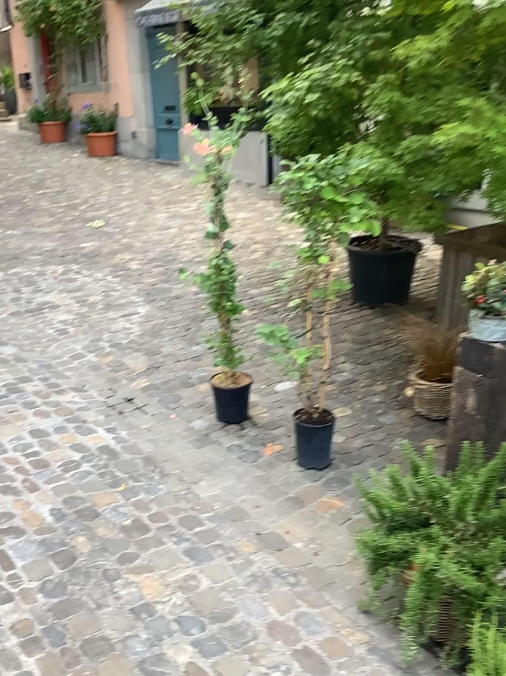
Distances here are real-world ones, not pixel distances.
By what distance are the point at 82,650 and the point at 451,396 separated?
141cm

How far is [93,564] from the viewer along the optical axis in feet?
8.18

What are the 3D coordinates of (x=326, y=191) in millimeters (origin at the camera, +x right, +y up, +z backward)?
(276, 549, -2892)

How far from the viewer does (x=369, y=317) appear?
4997mm

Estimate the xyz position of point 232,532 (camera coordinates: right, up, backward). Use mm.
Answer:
(-72, -701, -2724)

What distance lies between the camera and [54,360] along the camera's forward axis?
4333mm

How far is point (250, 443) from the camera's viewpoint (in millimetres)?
3411

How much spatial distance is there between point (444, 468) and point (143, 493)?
1.15 m

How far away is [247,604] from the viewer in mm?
2327

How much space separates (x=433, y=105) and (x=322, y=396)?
150 cm

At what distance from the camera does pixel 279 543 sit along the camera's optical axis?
267 centimetres

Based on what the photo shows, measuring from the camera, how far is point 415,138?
10.9ft

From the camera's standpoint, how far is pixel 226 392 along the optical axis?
346 cm

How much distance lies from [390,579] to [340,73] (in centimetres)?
259

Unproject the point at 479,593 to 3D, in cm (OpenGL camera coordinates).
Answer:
(62, -70, -208)

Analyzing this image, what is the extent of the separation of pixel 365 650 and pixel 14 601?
1062 millimetres

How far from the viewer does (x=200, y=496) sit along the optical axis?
9.70 ft

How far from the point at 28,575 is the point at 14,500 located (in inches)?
19.7
